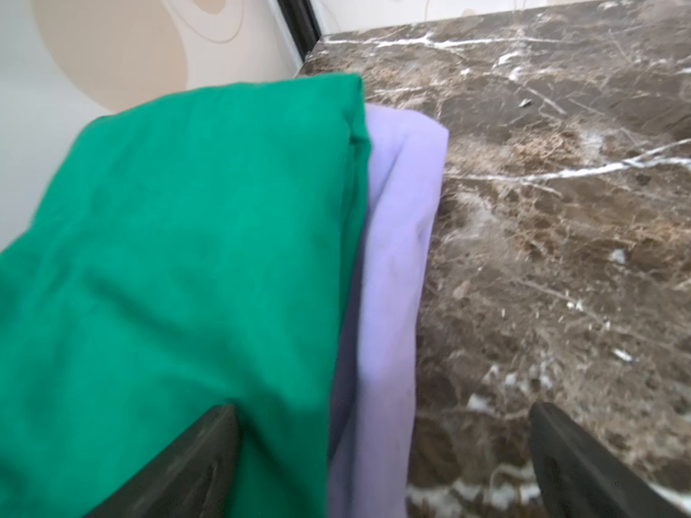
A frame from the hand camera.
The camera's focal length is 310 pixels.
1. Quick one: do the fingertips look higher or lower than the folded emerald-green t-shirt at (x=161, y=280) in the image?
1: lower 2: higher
1: lower
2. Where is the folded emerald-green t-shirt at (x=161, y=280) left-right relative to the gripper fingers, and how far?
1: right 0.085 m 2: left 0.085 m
2: left 0.085 m
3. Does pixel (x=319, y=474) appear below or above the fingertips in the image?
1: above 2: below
2: below
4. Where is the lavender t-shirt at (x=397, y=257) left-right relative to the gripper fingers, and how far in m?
right 0.007 m
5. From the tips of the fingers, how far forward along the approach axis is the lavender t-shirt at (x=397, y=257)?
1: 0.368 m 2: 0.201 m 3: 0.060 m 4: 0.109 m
3: 0.060 m
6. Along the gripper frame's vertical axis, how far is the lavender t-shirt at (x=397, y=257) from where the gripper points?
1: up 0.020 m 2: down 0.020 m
1: up 0.020 m
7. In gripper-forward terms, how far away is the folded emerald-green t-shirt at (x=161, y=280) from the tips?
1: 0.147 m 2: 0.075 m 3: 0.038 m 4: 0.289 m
3: 0.038 m
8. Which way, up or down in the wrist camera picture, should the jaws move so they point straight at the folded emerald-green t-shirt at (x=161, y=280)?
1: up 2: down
1: up
